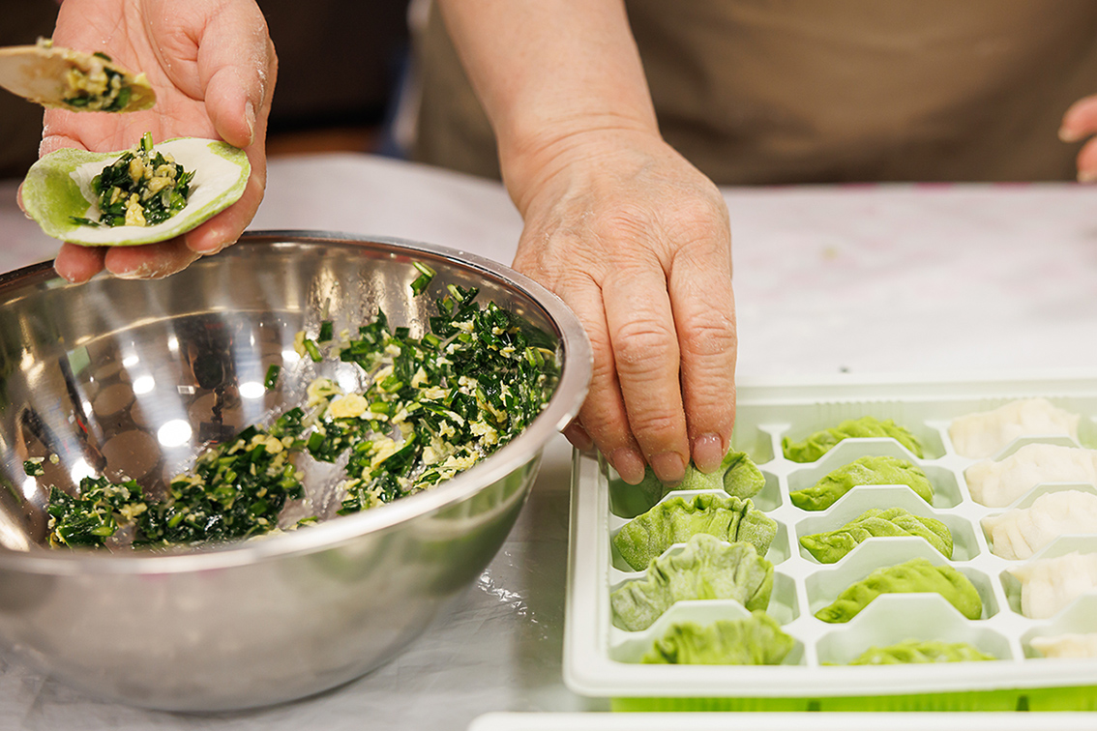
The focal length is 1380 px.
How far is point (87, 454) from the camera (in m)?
0.639
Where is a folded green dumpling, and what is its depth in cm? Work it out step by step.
Location: (905, 584)
Opposite edges: (815, 613), (973, 584)
Size in the image = sqrt((973 - 815)^2 + (613 - 584)^2) = 161 px
Physical size: about 6.3 cm
Distance = focal length * physical size / size in the image = 1380 * 6.3 / 161 = 54.0 cm
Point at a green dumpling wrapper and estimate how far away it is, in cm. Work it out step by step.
Location: (78, 196)
Opposite edges: (23, 203), (249, 177)
Size in the image = sqrt((249 - 23)^2 + (203 - 177)^2) = 227 px
Physical size: about 9.8 cm
Distance = focal length * physical size / size in the image = 1380 * 9.8 / 227 = 59.6 cm
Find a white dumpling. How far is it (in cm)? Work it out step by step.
Location: (1009, 426)
Opposite edges: (949, 437), (1078, 415)
Size in the image = sqrt((1078 - 949)^2 + (437 - 415)^2) = 131 px
Physical size: about 6.0 cm
Distance = focal length * physical size / size in the image = 1380 * 6.0 / 131 = 63.2 cm
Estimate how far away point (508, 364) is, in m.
0.613
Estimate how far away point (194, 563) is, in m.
0.456
